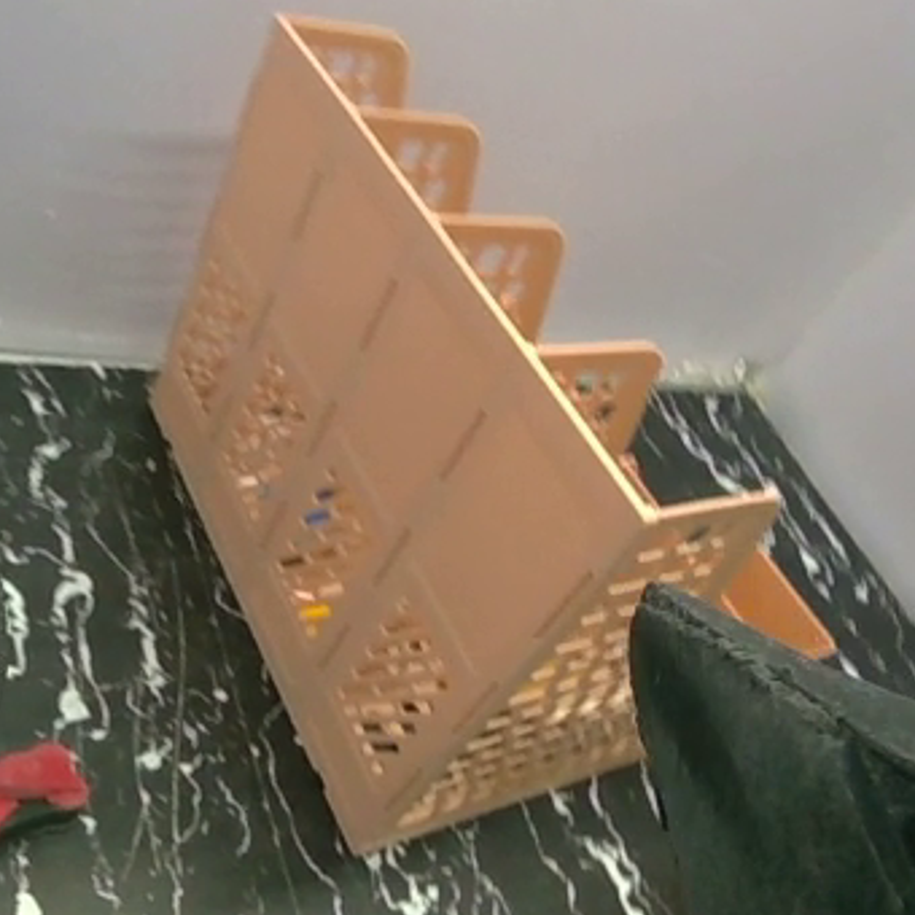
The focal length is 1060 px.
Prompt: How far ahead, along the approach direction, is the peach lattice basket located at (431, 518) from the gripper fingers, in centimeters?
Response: 19.3

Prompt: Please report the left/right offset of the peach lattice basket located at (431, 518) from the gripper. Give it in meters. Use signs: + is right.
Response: 0.046

